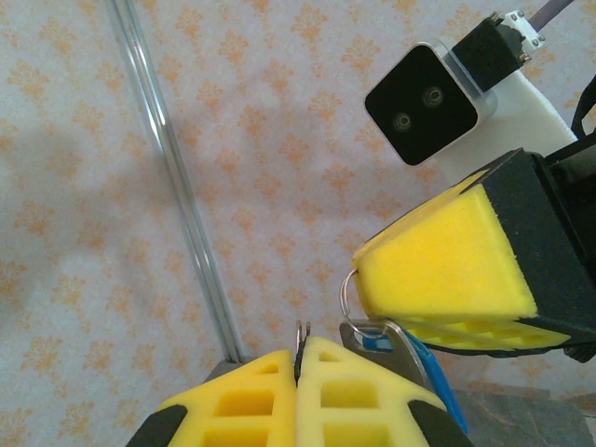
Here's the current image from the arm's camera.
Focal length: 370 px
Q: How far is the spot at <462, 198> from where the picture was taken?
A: About 3.6 inches from the camera.
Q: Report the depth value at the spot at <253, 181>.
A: It's roughly 27.9 inches from the lens.
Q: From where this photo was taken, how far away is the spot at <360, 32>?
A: I'd estimate 21.2 inches.
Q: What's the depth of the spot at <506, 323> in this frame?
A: Approximately 3.5 inches.
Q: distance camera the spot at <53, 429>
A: I'd estimate 20.9 inches.
